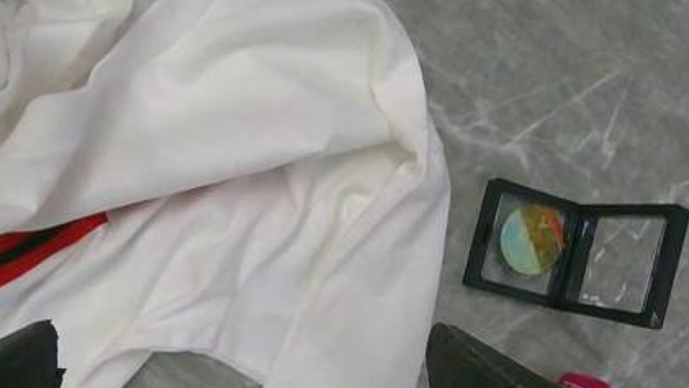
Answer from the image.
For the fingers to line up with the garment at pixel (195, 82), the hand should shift 0.033 m left.
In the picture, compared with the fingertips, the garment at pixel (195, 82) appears higher.
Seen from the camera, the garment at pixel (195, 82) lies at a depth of 0.337 m.
